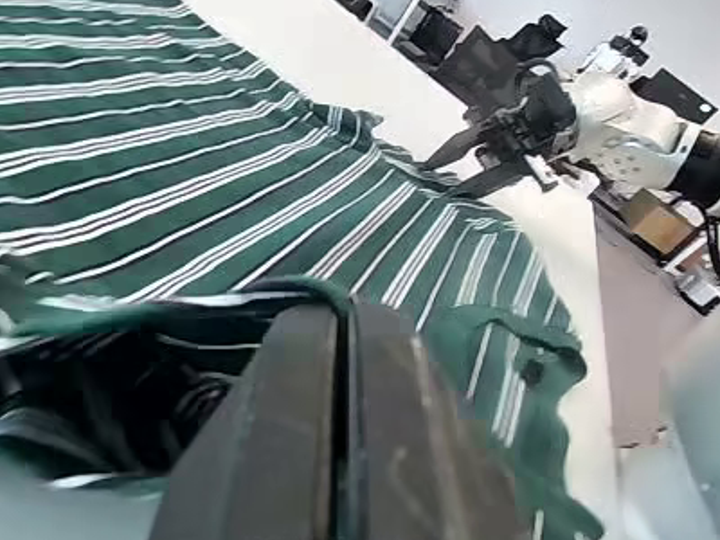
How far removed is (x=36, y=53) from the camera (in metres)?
0.268

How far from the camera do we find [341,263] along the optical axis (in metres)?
0.282

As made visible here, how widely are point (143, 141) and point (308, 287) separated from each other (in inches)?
8.00

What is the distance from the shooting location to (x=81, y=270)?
180 mm

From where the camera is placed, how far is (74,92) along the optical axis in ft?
0.856

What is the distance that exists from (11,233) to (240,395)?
149mm

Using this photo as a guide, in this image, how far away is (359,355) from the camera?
0.073 m

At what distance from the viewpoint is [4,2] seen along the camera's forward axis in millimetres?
287

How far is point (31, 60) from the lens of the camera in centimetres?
26.1

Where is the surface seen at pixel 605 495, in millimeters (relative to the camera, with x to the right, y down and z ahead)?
(119, 110, 277)

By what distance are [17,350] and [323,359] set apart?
3.26 inches

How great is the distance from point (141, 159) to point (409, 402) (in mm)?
223

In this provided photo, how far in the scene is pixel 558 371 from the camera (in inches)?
12.62

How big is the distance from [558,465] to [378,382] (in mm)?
220

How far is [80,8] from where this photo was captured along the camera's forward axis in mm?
335

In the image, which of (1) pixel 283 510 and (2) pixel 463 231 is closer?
(1) pixel 283 510

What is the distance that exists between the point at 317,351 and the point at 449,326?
219 millimetres

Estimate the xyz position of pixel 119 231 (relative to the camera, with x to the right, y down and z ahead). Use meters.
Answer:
(-0.093, -0.015, 0.205)

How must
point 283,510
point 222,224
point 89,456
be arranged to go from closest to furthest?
point 283,510 → point 89,456 → point 222,224

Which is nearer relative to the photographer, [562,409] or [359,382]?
[359,382]

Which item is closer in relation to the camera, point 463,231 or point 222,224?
point 222,224

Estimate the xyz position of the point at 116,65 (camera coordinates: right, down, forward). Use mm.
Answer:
(-141, -118, 304)

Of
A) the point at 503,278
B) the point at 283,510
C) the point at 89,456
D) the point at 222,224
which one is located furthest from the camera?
the point at 503,278
